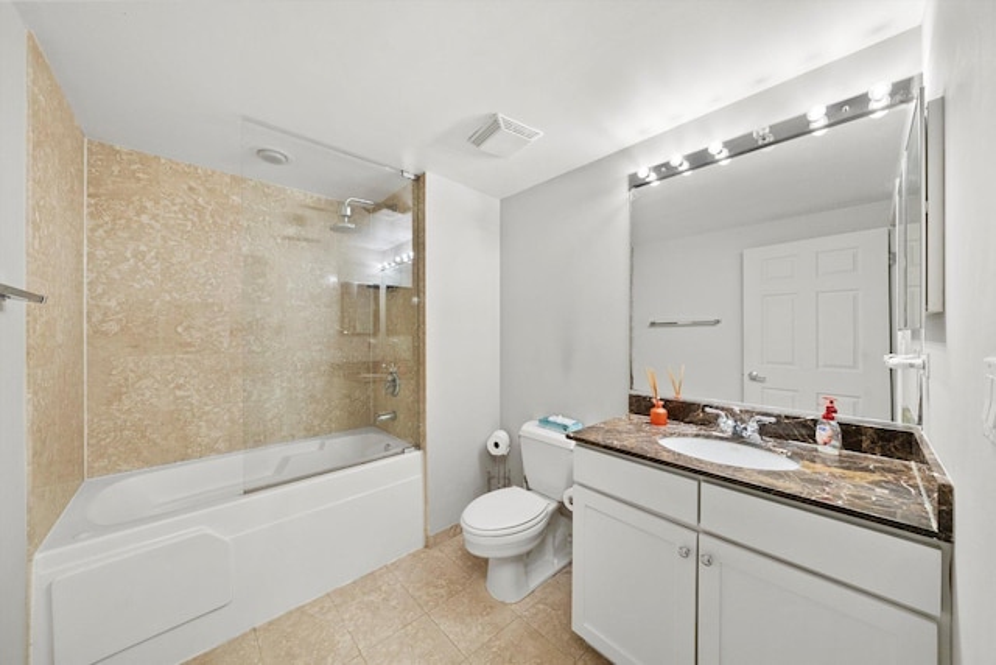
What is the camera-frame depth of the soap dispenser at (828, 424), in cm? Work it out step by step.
Opposite edges: (825, 396), (832, 452)
Actual size across the line of sight ~ 20.5 cm
Apparent size = sqrt((832 - 825)**2 + (452 - 396)**2) = 56 px
Focal length ~ 360 px
Depth = focal length * actual size / apparent size = 360 * 20.5 / 56 = 131.8 cm
